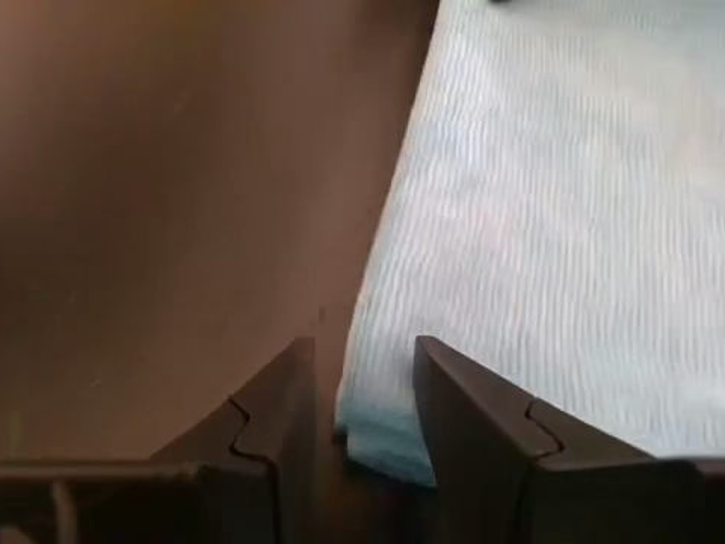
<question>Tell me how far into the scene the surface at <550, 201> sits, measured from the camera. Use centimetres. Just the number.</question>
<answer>15.5</answer>
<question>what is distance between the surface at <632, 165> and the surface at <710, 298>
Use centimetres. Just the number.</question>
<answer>4.8</answer>
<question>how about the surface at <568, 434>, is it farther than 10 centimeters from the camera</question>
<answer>nope</answer>
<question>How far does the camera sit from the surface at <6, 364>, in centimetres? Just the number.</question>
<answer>12.1</answer>
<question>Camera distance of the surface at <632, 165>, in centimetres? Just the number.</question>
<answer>16.7</answer>
